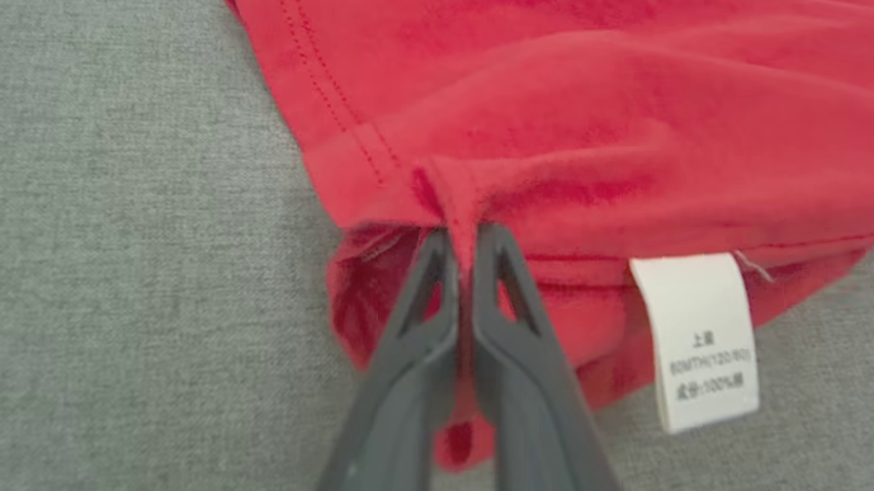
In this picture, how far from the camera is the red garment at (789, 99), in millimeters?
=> 168 mm.
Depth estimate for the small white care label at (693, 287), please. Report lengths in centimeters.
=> 12.1 cm.
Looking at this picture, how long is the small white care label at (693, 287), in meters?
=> 0.031 m.
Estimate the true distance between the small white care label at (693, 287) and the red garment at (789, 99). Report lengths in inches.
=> 3.1 in.
